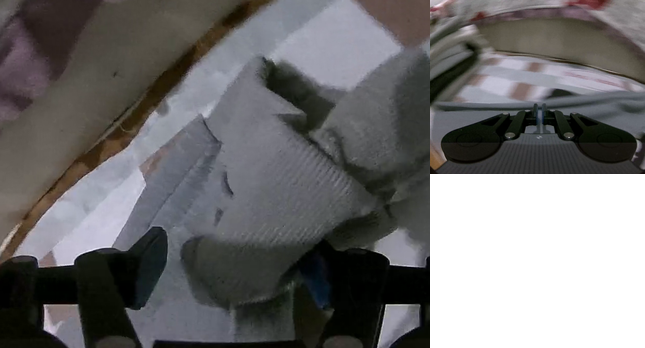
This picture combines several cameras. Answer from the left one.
sensor-to-spot at pixel (198, 58) distance	27 centimetres
which farther the spot at pixel (401, 247) or the spot at pixel (60, 197)	the spot at pixel (60, 197)
distance from the spot at pixel (33, 216) to the spot at pixel (401, 247)	31 centimetres
farther item, the spot at pixel (366, 339) vs the spot at pixel (33, 216)	the spot at pixel (33, 216)
estimated depth of the spot at pixel (10, 171)	28 centimetres
sensor-to-spot at pixel (77, 177) distance	32 centimetres
dist the spot at pixel (77, 177) to the spot at pixel (198, 58)	14 centimetres
